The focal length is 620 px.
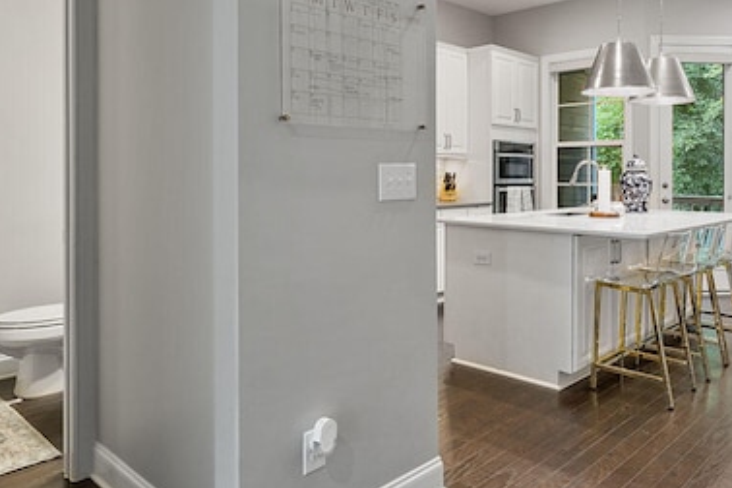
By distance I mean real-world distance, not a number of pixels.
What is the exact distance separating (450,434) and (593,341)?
1028 mm

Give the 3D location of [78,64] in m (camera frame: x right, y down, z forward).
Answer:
(-1.03, -0.65, 2.35)

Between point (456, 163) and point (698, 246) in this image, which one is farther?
point (456, 163)

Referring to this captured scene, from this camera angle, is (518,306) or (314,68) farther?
(518,306)

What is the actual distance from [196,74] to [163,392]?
98cm

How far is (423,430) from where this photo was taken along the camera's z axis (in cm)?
222

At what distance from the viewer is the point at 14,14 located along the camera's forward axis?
364 centimetres

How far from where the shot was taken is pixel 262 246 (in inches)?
67.2

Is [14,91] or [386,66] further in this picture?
[14,91]

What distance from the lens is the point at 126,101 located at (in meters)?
2.19

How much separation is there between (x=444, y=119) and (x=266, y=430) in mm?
4515

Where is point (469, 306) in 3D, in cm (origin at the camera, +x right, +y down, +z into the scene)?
(62, 37, 368)

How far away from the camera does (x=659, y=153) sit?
546 centimetres

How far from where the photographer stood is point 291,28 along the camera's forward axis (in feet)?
5.57

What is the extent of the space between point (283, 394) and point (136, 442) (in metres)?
0.75

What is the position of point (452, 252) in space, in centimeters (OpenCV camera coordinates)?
(52, 5, 372)

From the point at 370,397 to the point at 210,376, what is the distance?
0.50 metres

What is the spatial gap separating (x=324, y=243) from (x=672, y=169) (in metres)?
4.77

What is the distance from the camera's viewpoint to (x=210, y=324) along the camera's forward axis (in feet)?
6.00

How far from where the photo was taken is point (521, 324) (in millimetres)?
3415

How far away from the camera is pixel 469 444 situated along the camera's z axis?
2690 millimetres

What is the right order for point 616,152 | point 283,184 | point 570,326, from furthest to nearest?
1. point 616,152
2. point 570,326
3. point 283,184

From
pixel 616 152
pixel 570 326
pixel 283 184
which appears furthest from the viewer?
pixel 616 152
